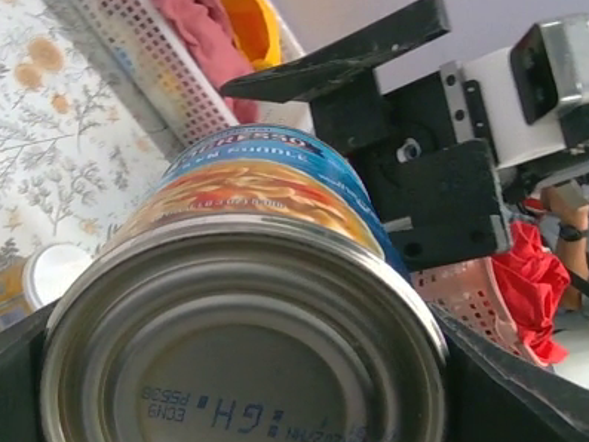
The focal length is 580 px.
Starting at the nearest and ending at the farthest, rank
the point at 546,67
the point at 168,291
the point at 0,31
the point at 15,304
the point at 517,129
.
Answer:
the point at 168,291
the point at 546,67
the point at 517,129
the point at 15,304
the point at 0,31

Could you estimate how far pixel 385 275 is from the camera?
10.2cm

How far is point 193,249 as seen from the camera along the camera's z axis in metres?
0.101

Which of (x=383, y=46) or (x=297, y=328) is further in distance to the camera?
(x=383, y=46)

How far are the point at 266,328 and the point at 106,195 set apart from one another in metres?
0.515

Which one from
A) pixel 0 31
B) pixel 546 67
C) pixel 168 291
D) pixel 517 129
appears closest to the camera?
pixel 168 291

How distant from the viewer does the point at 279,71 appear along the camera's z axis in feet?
1.007

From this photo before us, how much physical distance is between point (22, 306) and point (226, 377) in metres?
0.353

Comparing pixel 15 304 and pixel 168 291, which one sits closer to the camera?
pixel 168 291

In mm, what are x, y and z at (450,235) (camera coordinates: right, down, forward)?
(78, 7, 298)

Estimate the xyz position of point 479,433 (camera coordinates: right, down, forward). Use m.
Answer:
(0.030, 0.034, 0.094)

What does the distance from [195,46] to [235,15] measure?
108mm

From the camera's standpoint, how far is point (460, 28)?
78.7 cm

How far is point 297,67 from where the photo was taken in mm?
309

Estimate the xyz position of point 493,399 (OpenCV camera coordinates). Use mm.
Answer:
(30, 27, 90)

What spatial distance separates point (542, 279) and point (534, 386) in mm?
1185

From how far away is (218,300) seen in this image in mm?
103

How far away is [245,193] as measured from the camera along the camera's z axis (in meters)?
0.114

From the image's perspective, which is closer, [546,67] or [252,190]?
[252,190]

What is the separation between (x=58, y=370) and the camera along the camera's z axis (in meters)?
0.105

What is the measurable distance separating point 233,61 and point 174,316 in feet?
1.876

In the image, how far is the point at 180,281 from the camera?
0.102 metres

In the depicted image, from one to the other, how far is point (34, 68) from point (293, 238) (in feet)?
1.809
